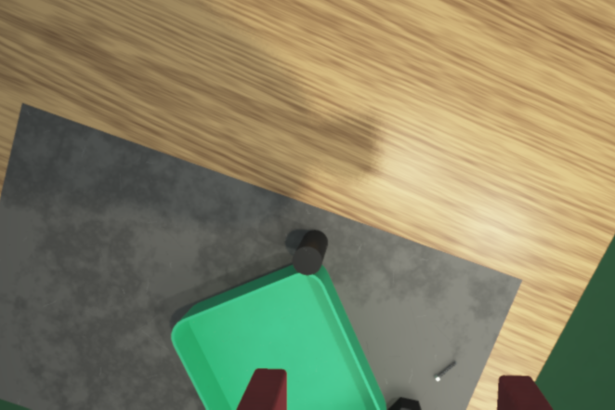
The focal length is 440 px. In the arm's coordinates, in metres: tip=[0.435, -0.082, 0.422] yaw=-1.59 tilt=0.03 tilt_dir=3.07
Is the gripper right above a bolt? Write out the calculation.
Bolt: at (445, 371)
Going straight down, the gripper lands at: (374, 201)
Offset right in the picture ≈ 0.087 m
Offset up in the picture ≈ -0.196 m
Picture right, in the arm's axes = (cos(yaw), sin(yaw)) = (cos(-1.59), sin(-1.59)) = (-0.019, -1.000)
Picture up, in the arm's axes = (-sin(yaw), cos(yaw)) = (1.000, -0.019)
Move = offset right × picture right + offset up × picture up = 0.087 × (-0.019, -1.000) + (-0.196) × (1.000, -0.019) = (-0.198, -0.083) m
Target = tip + move = (0.435, -0.082) + (-0.198, -0.083) = (0.237, -0.165) m
Length of the move = √((-0.198)² + (-0.083)²) = 0.215 m
Lined up (within 0.02 m)? 0.215 ≥ 0.02, so no
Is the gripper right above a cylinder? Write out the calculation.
Cylinder: at (310, 253)
Going straight down, the gripper lands at: (374, 201)
Offset right in the picture ≈ -0.061 m
Offset up in the picture ≈ -0.040 m
Picture right, in the arm's axes = (cos(yaw), sin(yaw)) = (cos(-1.59), sin(-1.59)) = (-0.019, -1.000)
Picture up, in the arm's axes = (-sin(yaw), cos(yaw)) = (1.000, -0.019)
Move = offset right × picture right + offset up × picture up = -0.061 × (-0.019, -1.000) + (-0.040) × (1.000, -0.019) = (-0.039, 0.062) m
Target = tip + move = (0.435, -0.082) + (-0.039, 0.062) = (0.396, -0.020) m
Length of the move = √((-0.039)² + 0.062²) = 0.073 m
Lined up (within 0.02 m)? 0.073 ≥ 0.02, so no
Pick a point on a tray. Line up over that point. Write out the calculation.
Tray: at (278, 340)
Going straight down, the gripper lands at: (374, 201)
Offset right in the picture ≈ -0.107 m
Offset up in the picture ≈ -0.165 m
Picture right, in the arm's axes = (cos(yaw), sin(yaw)) = (cos(-1.59), sin(-1.59)) = (-0.019, -1.000)
Picture up, in the arm's axes = (-sin(yaw), cos(yaw)) = (1.000, -0.019)
Move = offset right × picture right + offset up × picture up = -0.107 × (-0.019, -1.000) + (-0.165) × (1.000, -0.019) = (-0.163, 0.110) m
Target = tip + move = (0.435, -0.082) + (-0.163, 0.110) = (0.272, 0.028) m
Length of the move = √((-0.163)² + 0.110²) = 0.197 m
Lined up before the move (within 0.02 m)? 0.197 ≥ 0.02, so no
